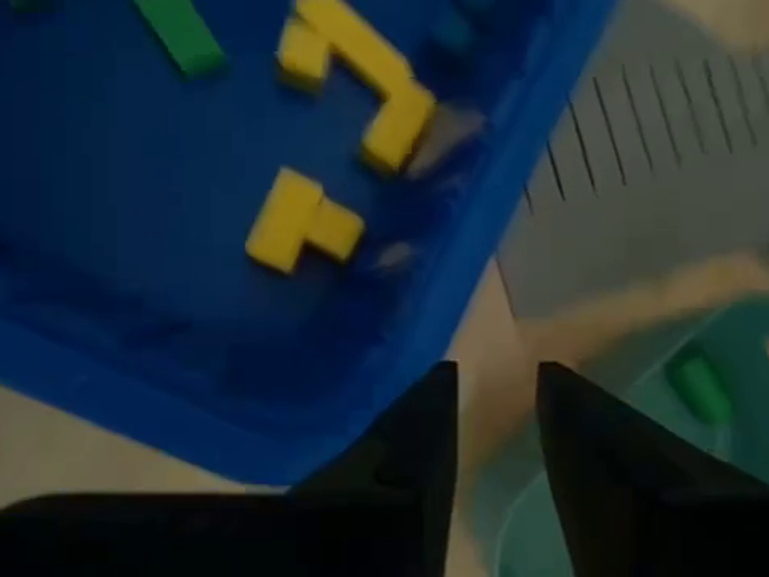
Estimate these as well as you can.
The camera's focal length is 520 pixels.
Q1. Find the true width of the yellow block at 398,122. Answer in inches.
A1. 1.3 inches

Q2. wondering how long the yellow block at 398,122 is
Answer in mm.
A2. 68 millimetres

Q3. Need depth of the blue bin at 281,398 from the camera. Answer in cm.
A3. 18.0 centimetres

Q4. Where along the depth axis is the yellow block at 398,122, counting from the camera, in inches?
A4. 14.5 inches

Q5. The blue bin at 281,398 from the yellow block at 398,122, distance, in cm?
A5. 24.5 centimetres

